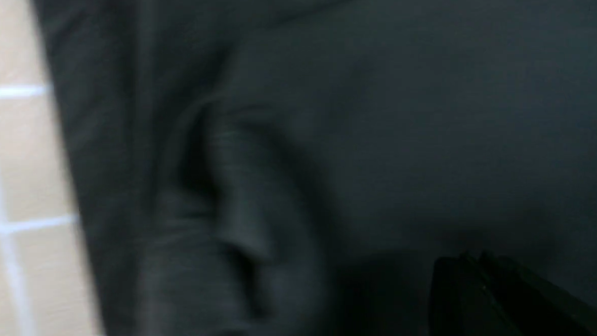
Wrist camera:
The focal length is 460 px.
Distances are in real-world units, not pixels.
* **Distance (pixel (25, 126), pixel (93, 193)):** 2.7 cm.
* **pixel (206, 113) distance from pixel (63, 95):** 4.1 cm.
* **lens-to-pixel (188, 45) distance:** 14.0 cm.
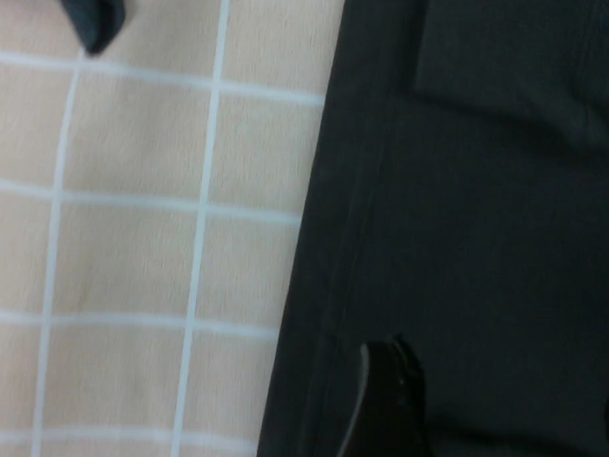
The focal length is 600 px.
* **Distance (pixel (515, 165), pixel (449, 285)):** 4.7 cm.
* **pixel (148, 437) distance from pixel (128, 343):** 3.6 cm.
* **lens-to-pixel (148, 437) distance:** 21.8 cm.
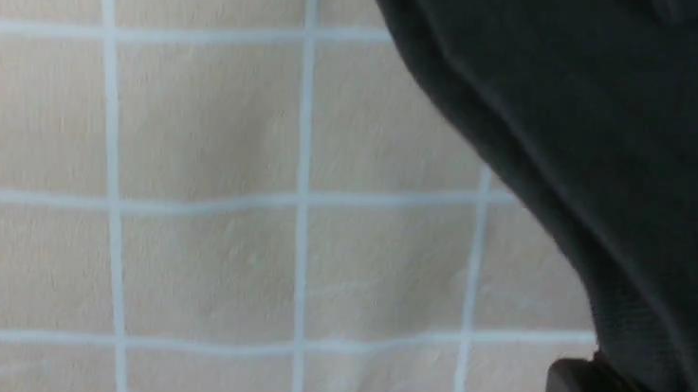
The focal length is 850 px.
* **Distance (pixel (261, 108), pixel (363, 68)):** 2.8 cm.
* **pixel (196, 206) distance from pixel (650, 60):** 11.3 cm.
* **lens-to-pixel (363, 68) distance:** 21.6 cm.
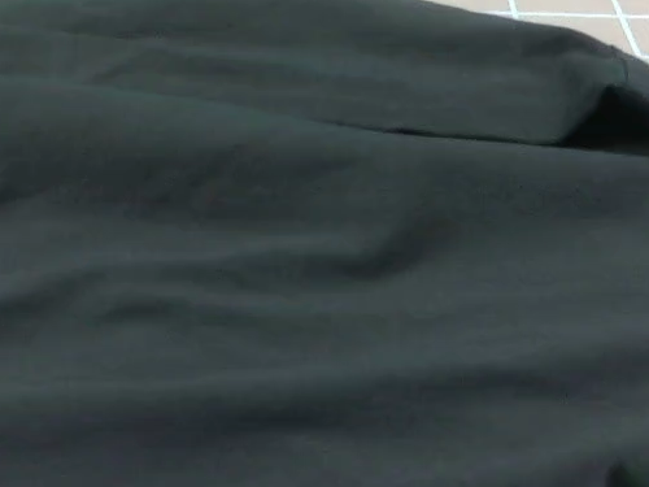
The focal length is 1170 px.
* **Distance (pixel (593, 379), pixel (562, 149)):** 11.5 cm.
* **pixel (534, 88) distance from pixel (310, 296):** 14.4 cm.
* **lens-to-pixel (645, 69) distance:** 46.6 cm.
